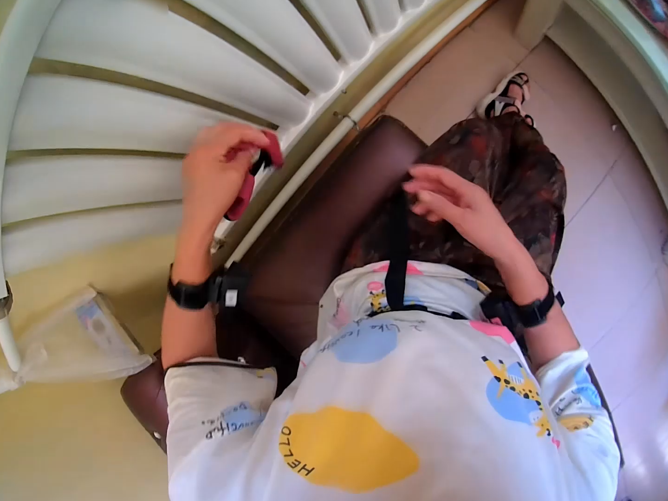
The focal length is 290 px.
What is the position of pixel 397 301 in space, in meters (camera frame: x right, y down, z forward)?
(0.086, 0.068, 0.375)

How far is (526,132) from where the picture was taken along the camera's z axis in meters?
0.53

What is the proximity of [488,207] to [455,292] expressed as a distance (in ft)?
0.51

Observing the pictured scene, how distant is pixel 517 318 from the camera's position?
295 millimetres

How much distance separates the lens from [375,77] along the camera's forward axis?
644 millimetres

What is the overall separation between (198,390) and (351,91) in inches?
28.14

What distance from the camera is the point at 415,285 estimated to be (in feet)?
1.27

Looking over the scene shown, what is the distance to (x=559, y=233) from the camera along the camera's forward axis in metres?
0.43

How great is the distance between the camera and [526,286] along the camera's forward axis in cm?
27.0

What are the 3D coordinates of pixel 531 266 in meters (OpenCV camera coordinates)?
(0.226, 0.015, 0.270)

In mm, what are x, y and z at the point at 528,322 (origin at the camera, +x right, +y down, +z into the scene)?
(240, 85, 282)

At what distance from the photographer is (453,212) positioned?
0.29 meters

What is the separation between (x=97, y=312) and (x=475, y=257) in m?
0.70

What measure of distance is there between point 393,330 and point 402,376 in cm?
6.7

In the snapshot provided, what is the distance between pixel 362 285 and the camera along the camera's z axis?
420mm

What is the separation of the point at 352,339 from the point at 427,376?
88 mm

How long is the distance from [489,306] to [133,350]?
611mm

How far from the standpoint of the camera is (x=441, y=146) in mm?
422
